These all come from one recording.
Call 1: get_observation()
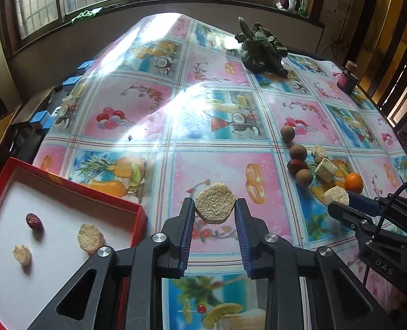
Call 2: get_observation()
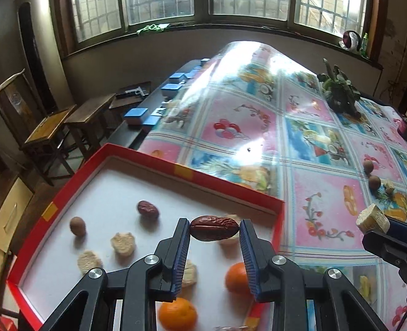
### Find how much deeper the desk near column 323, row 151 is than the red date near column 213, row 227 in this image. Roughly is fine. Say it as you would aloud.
eighteen centimetres

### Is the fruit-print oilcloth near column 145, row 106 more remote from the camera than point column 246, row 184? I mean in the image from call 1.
yes

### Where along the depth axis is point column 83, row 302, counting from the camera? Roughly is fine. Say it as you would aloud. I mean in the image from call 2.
five centimetres

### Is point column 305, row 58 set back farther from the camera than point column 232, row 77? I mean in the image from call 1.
yes

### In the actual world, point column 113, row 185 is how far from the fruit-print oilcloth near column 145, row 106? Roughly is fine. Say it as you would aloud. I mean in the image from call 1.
fourteen centimetres

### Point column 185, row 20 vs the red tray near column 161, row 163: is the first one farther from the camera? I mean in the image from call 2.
yes

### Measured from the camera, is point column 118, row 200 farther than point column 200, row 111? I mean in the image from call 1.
no

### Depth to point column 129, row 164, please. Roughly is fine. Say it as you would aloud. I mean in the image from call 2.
twenty-seven centimetres

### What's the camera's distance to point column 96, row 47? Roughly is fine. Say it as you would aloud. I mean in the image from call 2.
one hundred eighteen centimetres

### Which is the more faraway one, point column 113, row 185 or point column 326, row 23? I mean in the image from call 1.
point column 326, row 23

